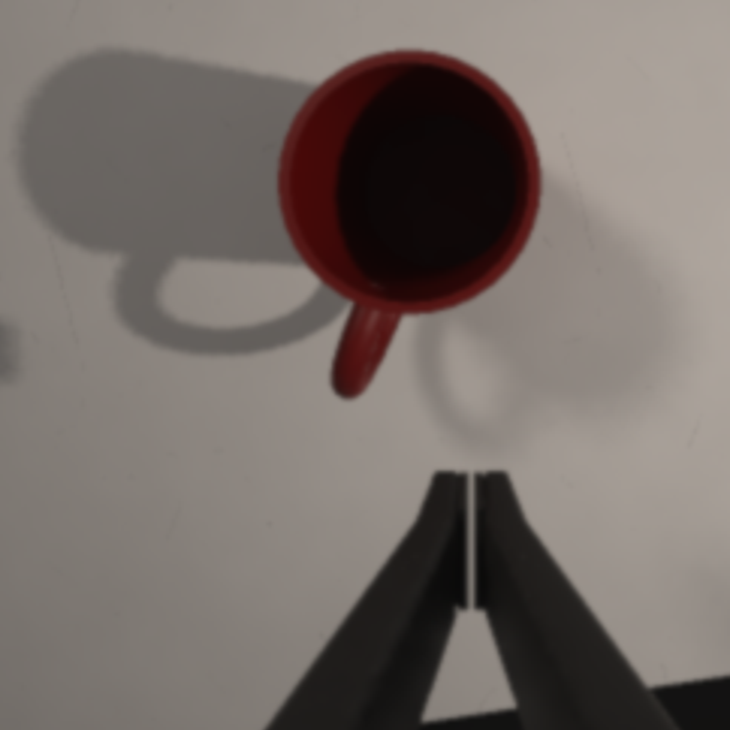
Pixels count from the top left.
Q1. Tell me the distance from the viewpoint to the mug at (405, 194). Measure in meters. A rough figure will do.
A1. Estimated at 0.25 m.

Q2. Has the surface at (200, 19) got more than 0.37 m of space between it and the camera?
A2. Nope

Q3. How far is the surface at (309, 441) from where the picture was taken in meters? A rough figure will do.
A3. Close to 0.29 m.

